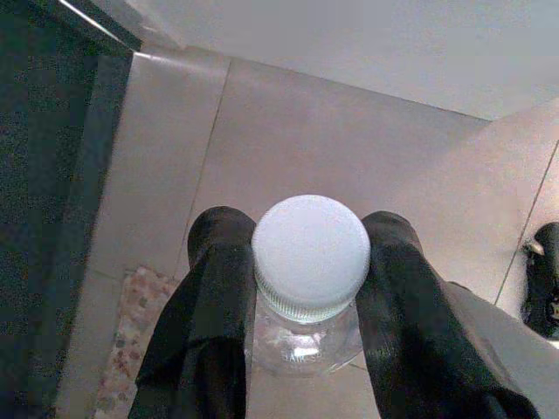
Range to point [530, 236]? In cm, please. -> Around 59.6 cm.
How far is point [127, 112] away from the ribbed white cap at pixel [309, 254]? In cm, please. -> Around 71.9 cm.
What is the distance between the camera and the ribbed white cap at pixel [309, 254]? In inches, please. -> Around 3.2 in.
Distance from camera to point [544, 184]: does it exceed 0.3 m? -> Yes.
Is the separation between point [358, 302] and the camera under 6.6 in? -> Yes.
